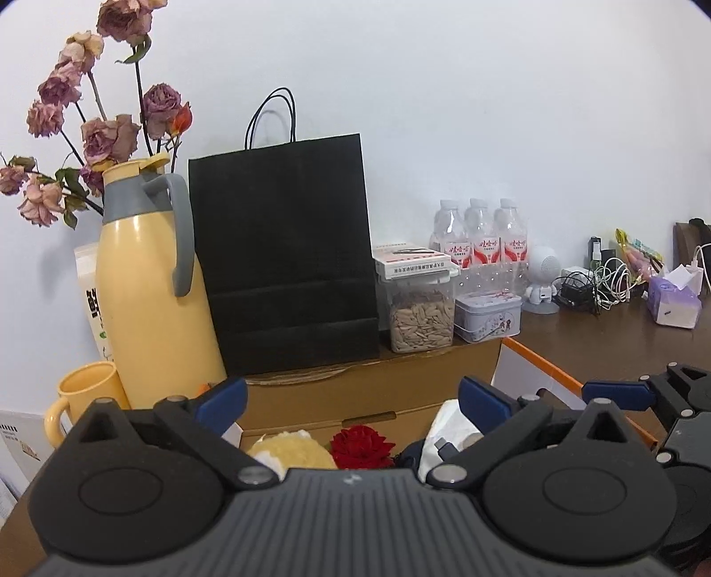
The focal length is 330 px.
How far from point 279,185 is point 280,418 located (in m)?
0.303

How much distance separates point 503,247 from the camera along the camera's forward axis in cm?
56.5

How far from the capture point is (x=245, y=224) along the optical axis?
0.441 meters

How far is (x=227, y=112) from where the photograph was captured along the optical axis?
0.486 metres

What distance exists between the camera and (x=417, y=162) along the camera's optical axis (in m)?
0.556

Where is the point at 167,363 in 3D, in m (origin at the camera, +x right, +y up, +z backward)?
(-0.201, -0.072, -0.315)

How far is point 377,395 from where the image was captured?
34.0 cm

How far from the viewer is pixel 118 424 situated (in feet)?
0.227

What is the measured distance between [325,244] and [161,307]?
236 mm

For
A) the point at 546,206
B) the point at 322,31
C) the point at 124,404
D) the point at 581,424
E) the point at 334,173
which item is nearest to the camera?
the point at 581,424

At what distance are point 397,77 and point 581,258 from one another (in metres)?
0.577

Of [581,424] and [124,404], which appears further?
[124,404]

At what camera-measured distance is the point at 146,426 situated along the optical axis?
7.9cm

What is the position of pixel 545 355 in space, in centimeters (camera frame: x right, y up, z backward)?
(28.9, -8.8, -43.2)

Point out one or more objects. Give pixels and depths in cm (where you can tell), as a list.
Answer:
- yellow thermos (147, 284): 29.5 cm
- yellow mug (87, 395)
- yellow plush (289, 451): 15.3 cm
- tin (487, 317): 49.2 cm
- tissue pack (676, 297)
- black paper bag (285, 257): 45.6 cm

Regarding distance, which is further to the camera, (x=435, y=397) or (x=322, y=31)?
(x=322, y=31)

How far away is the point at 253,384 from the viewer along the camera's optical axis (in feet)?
1.031

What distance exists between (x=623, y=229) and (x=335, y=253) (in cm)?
77.9
